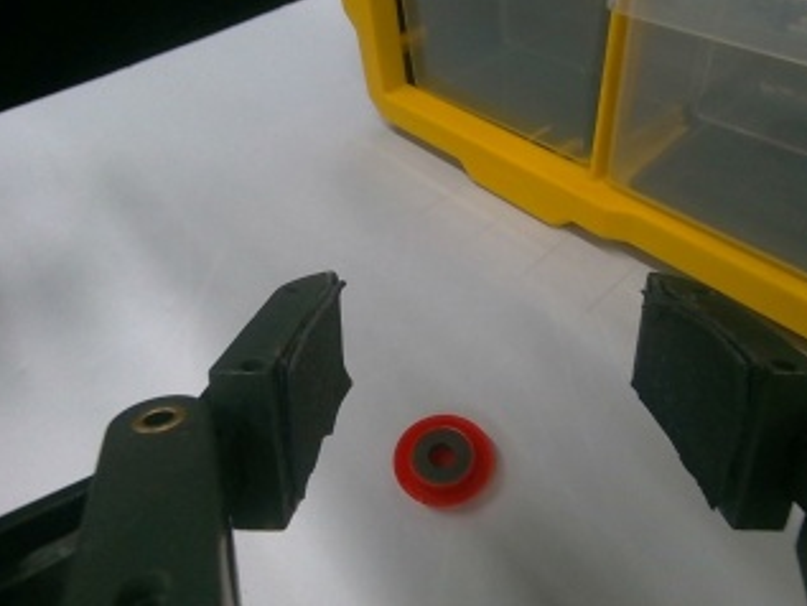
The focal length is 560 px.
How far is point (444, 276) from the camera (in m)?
0.222
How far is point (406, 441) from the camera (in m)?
0.167
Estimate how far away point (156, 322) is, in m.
0.216
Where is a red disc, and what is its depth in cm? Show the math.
Pixel: (446, 459)
Edges: (395, 460), (492, 460)
Size in the image = 492 - 395 = 97 px
Real size ≈ 2.8 cm
Distance = focal length × real size / size in the image = 560 × 2.8 / 97 = 16.2 cm
